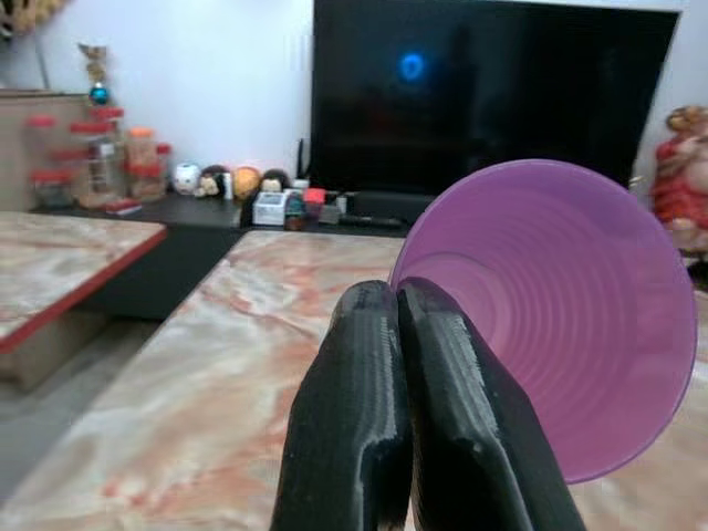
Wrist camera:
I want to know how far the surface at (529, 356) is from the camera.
15.0 cm
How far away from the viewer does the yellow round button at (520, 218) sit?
This image doesn't seem to have a yellow round button in it.
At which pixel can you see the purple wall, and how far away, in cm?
I can't find the purple wall in this picture.
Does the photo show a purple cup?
yep
